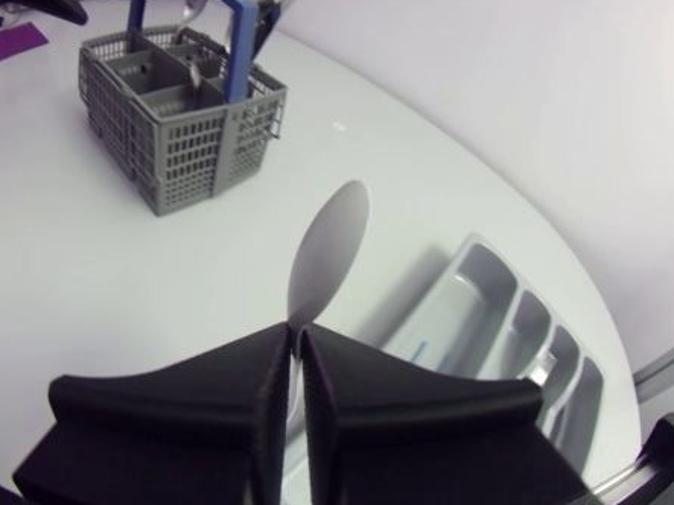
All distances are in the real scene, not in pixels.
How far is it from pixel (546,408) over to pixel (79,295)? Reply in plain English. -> I get 48.9 cm.
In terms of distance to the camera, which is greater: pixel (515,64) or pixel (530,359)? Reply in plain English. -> Pixel (515,64) is further.
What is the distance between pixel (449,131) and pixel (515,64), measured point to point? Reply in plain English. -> Around 22.1 cm.
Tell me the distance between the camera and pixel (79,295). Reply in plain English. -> Its depth is about 23.2 cm.
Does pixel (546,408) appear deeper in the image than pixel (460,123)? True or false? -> False.
